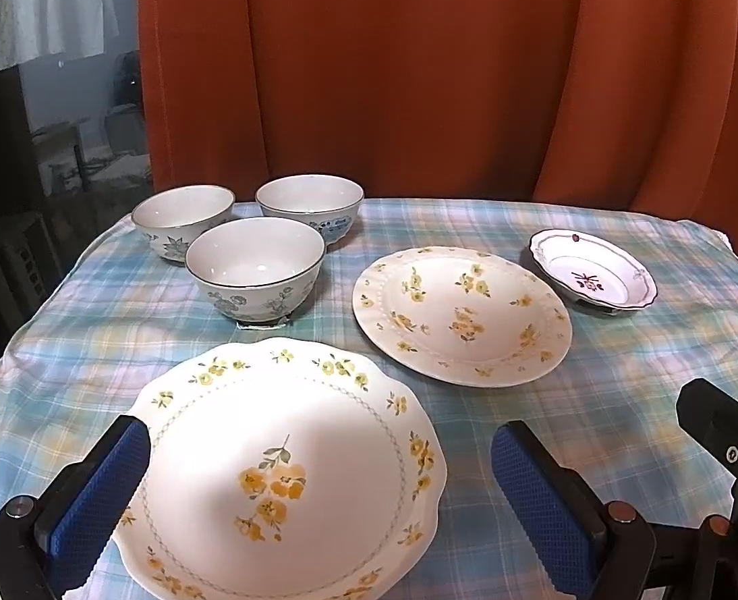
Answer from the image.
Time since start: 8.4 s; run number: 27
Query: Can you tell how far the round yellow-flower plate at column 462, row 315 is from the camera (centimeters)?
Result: 40.5
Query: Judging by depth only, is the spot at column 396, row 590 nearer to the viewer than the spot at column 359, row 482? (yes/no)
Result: Yes
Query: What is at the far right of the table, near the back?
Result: It is a small white dish with a dark rim and a red design in the middle.
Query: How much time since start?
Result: 8.4 s
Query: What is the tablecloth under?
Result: The tablecloth is under the plates, bowls and small dish.
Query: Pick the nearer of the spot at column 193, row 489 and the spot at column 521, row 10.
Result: spot at column 193, row 489
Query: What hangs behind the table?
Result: A reddish-orange curtain hangs behind the table.
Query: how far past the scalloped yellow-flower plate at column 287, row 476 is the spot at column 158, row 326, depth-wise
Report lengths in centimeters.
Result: 10.3
